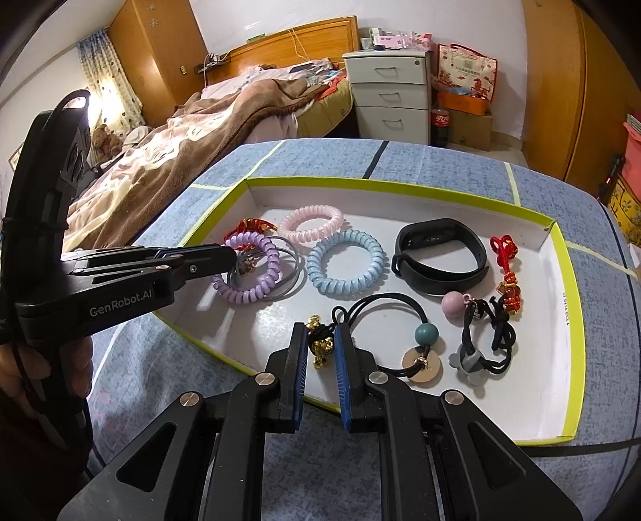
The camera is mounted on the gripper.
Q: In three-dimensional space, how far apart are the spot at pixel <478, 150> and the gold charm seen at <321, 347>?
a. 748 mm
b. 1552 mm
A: b
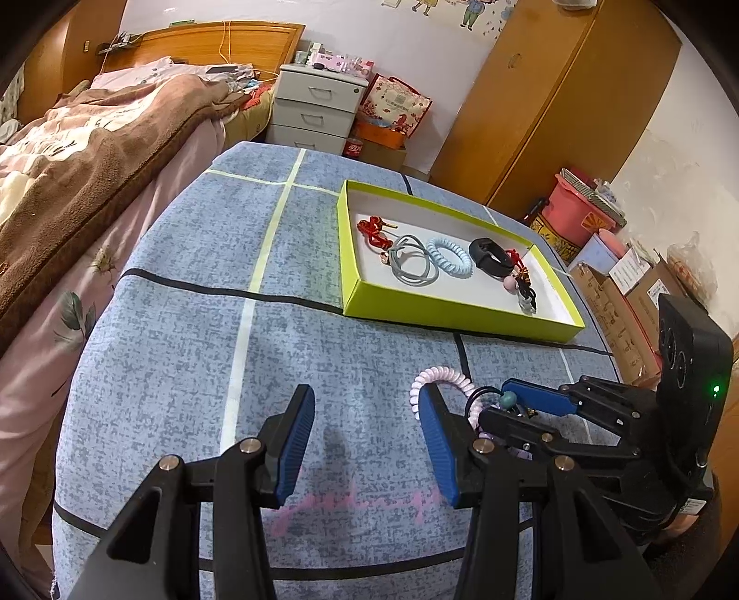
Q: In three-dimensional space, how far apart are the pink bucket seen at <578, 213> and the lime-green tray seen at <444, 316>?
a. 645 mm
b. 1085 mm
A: b
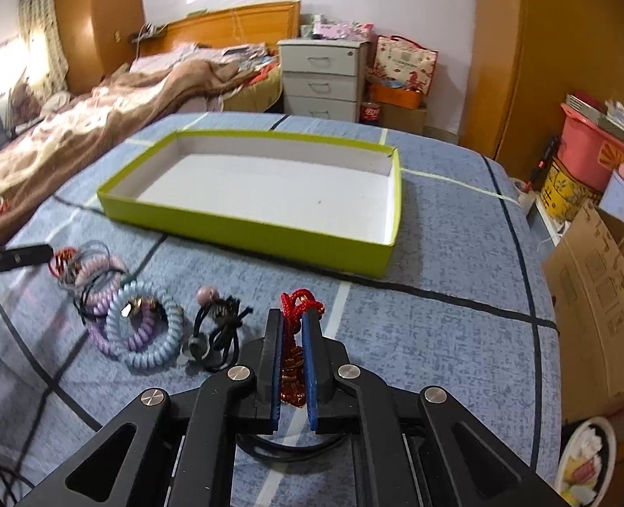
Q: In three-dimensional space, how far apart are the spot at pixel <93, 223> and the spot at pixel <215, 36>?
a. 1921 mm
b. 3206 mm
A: a
